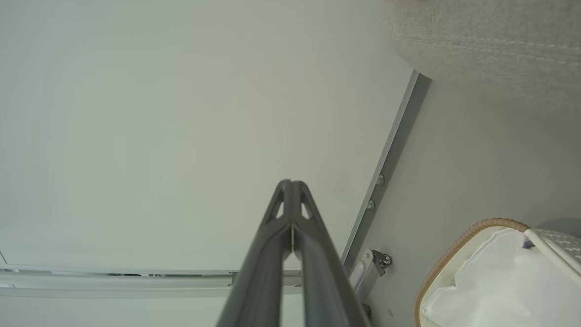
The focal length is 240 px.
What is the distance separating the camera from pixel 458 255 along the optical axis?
398 millimetres

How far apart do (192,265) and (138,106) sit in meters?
0.58

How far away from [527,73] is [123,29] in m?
0.66

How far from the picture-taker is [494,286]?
1.303ft

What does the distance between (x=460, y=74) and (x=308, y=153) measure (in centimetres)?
49.0

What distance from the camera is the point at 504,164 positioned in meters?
0.47

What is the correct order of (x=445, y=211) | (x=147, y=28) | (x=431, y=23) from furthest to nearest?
(x=445, y=211)
(x=147, y=28)
(x=431, y=23)

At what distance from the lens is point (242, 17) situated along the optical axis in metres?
0.53

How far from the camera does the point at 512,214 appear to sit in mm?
442

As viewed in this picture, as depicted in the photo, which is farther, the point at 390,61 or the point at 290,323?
the point at 290,323

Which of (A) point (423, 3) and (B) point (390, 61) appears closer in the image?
(A) point (423, 3)

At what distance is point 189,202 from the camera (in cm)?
72.5

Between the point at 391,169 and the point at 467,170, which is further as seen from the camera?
the point at 391,169

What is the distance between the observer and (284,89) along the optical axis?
61.7 centimetres

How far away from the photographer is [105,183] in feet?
2.13

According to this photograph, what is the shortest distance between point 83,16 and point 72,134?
277 millimetres

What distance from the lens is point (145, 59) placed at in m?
0.53

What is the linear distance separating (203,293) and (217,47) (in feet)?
2.35

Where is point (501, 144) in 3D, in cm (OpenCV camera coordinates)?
(41.6, -3.7, 47.5)

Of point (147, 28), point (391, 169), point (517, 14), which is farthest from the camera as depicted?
point (391, 169)

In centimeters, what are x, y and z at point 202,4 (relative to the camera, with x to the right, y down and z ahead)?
(-18.9, -34.1, 50.8)

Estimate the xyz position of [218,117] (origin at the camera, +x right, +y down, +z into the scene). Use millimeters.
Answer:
(-188, -120, 624)

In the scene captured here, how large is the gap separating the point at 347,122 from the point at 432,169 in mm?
256
